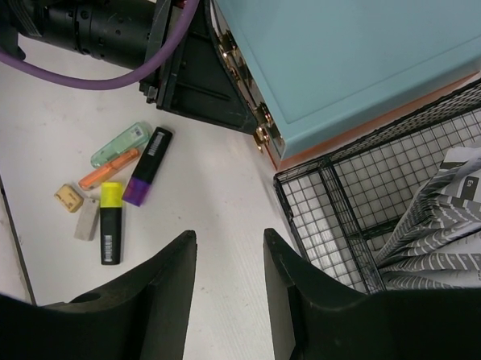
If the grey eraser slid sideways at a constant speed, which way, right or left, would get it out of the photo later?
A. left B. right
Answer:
B. right
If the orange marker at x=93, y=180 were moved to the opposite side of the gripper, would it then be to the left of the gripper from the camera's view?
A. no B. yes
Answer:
A. no
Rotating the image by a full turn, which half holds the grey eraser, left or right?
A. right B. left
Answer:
B. left
